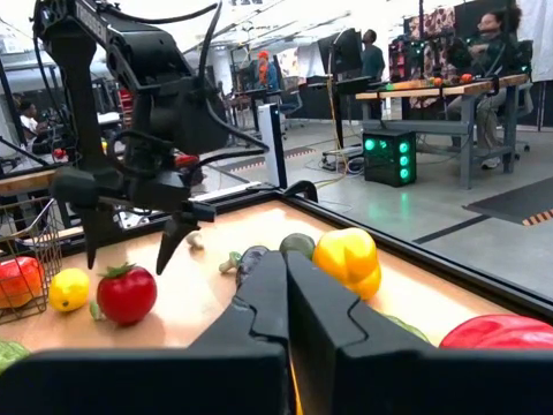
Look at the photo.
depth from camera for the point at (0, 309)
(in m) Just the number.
0.507

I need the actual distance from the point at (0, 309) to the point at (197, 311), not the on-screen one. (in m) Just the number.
0.310

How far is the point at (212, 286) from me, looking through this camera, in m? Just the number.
0.511

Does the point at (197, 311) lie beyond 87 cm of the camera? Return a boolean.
False

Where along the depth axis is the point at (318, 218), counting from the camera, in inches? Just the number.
28.8

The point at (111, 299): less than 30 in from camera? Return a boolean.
True

